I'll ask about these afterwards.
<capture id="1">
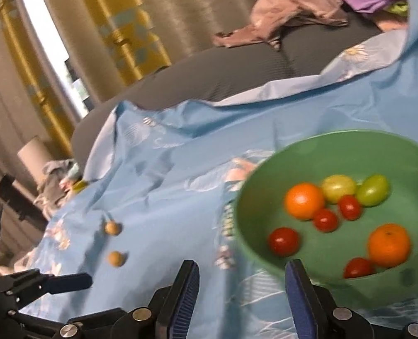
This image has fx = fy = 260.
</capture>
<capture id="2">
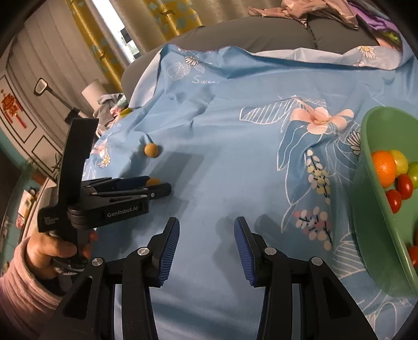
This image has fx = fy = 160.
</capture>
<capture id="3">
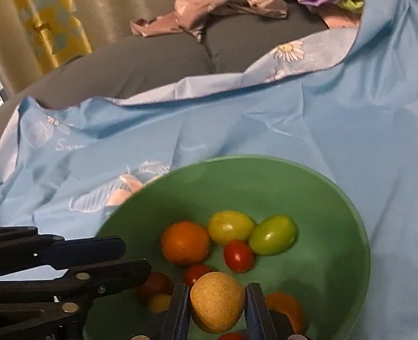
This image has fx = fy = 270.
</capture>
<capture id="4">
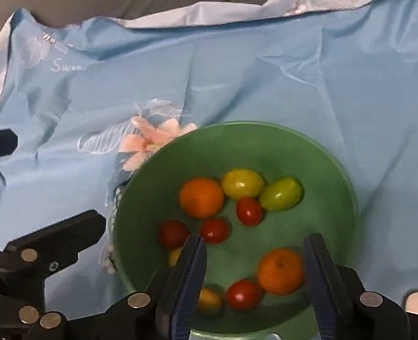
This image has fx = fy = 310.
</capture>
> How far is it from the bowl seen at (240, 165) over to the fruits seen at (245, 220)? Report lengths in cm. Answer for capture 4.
around 6.1 centimeters
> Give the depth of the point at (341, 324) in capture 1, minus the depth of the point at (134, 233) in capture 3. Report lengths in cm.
-17.4 centimeters
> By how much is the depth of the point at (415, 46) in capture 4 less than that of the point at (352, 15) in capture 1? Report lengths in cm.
8.1 centimeters
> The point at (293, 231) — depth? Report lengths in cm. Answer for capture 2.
around 12.8 centimeters
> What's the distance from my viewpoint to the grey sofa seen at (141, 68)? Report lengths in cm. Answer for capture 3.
around 57.7 centimeters
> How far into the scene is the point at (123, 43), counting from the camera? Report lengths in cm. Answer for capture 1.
around 100.6 centimeters
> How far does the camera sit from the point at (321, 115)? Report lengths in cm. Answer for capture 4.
around 38.7 centimeters
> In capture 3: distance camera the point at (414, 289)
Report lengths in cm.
around 16.7 centimeters
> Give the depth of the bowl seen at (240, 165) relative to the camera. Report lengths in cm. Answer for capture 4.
around 32.9 centimeters
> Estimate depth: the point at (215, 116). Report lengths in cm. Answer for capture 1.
around 65.6 centimeters
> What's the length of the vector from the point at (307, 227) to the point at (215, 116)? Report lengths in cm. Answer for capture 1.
around 44.6 centimeters
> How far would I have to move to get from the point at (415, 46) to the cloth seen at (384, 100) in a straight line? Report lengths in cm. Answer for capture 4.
around 16.8 centimeters
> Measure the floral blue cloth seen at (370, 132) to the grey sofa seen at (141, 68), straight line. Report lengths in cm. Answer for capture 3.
around 48.8 centimeters
